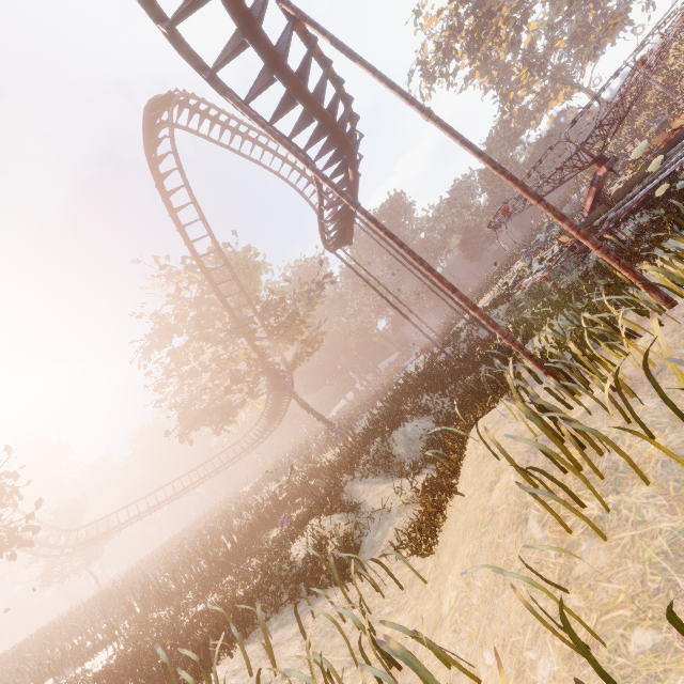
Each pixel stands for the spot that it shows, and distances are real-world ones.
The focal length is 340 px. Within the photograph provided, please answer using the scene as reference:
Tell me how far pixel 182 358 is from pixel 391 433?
15.9 meters

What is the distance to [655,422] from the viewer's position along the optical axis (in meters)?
3.62

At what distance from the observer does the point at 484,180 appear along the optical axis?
67.6 meters

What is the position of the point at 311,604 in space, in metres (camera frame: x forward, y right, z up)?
(7.64, -0.68, -5.86)

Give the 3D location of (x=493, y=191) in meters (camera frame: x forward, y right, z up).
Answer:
(73.38, 32.45, 32.22)

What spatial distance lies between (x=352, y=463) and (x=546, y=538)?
33.8ft

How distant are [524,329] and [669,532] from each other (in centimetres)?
1184

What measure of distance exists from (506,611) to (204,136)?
28.8 meters

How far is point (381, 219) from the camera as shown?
7606 centimetres

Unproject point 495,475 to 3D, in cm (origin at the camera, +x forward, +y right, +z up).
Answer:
(539, 242, -210)

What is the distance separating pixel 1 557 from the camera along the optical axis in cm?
1407

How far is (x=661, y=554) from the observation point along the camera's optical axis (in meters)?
2.54

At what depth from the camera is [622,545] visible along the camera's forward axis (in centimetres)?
282

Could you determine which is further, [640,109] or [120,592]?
[640,109]

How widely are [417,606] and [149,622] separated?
45.6 ft

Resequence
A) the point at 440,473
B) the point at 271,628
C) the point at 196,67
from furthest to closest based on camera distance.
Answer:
1. the point at 440,473
2. the point at 271,628
3. the point at 196,67

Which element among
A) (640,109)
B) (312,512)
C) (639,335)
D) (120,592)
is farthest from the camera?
(640,109)

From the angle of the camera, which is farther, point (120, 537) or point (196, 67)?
point (120, 537)

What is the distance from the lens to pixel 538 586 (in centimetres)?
248

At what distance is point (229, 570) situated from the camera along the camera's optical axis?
14.1 m

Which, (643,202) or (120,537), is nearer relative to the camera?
(643,202)

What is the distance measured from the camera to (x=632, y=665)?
2.14 m

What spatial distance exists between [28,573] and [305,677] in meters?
104
